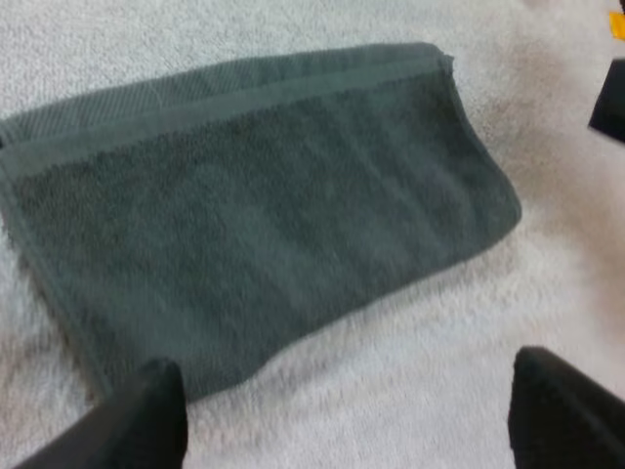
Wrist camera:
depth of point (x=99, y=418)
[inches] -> Roughly 3.0 inches from the viewpoint.
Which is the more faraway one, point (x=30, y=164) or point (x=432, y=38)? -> The more distant is point (x=432, y=38).
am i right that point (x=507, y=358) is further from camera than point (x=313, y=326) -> yep
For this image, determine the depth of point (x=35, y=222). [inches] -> Point (x=35, y=222) sits about 9.5 inches away.
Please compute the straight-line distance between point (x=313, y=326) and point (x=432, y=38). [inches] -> It comes to 8.6 inches.
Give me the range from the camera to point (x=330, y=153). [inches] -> Somewhere near 13.2 inches.
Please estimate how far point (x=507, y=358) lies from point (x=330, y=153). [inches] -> It's about 7.1 inches.
